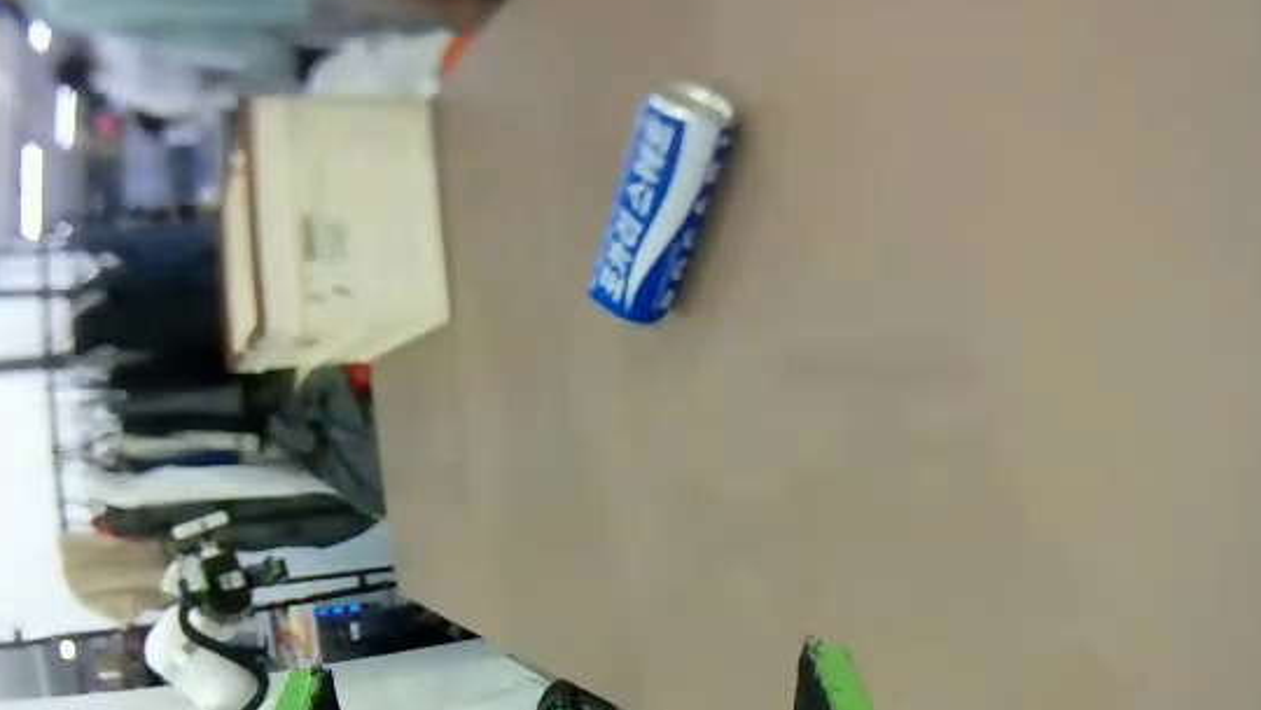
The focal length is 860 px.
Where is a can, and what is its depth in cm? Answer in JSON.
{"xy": [680, 148], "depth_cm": 43.9}
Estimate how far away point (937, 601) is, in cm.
35.6
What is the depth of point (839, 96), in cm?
38.3
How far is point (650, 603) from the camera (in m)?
0.587
